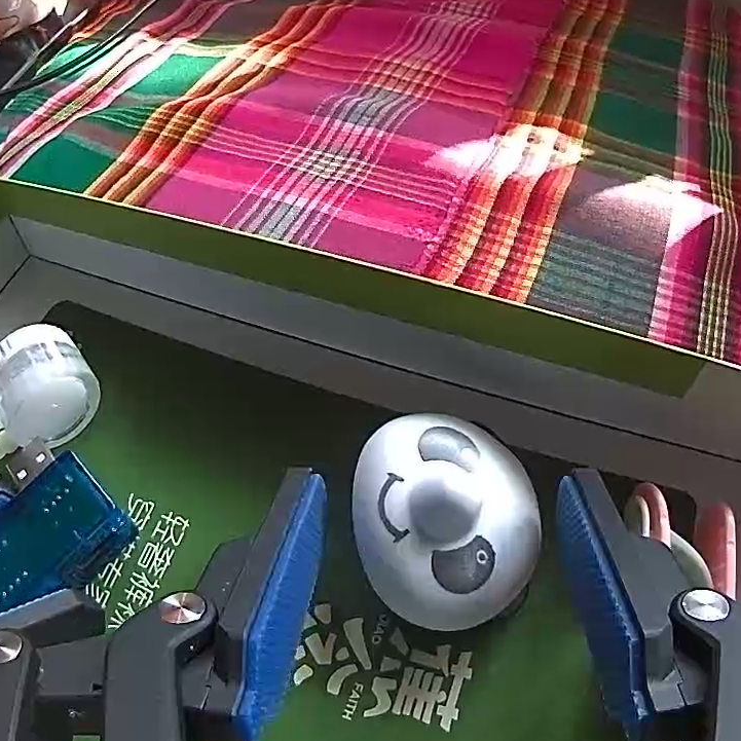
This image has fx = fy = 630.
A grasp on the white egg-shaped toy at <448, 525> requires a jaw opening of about 37 mm.
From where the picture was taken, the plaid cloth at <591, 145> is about 227 mm away.
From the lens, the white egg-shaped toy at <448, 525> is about 114 mm away.
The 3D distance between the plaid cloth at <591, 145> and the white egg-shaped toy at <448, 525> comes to 165 mm.
